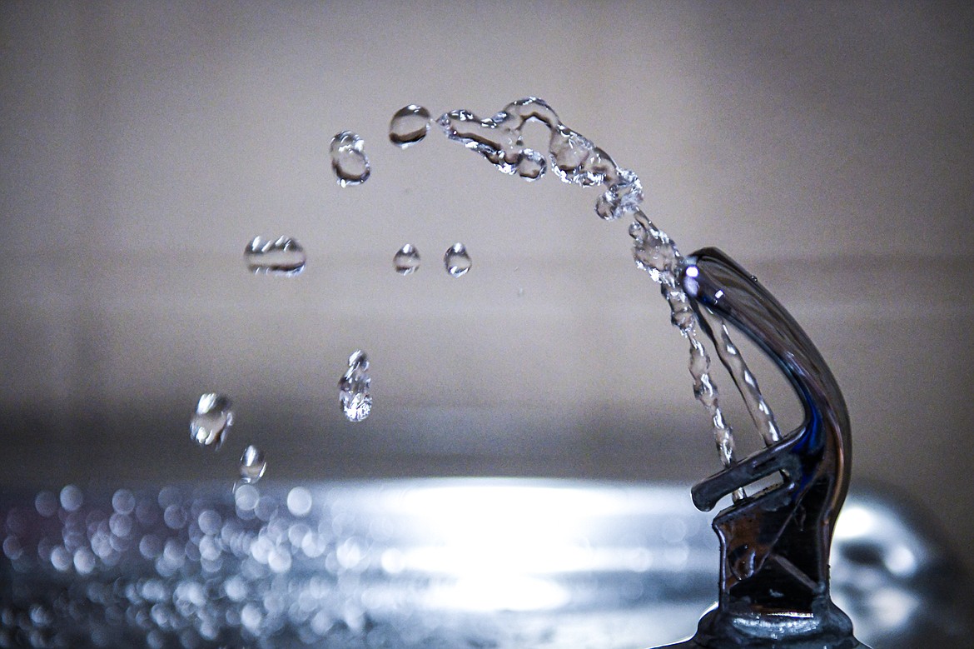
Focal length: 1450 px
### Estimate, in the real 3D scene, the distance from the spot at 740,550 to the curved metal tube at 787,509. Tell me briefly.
Just about 1.1cm.

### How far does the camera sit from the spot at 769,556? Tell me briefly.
It's 24.2cm away.

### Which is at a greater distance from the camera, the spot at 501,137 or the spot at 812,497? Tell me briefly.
The spot at 501,137 is deeper.

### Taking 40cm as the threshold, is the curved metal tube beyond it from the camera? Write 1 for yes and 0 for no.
0

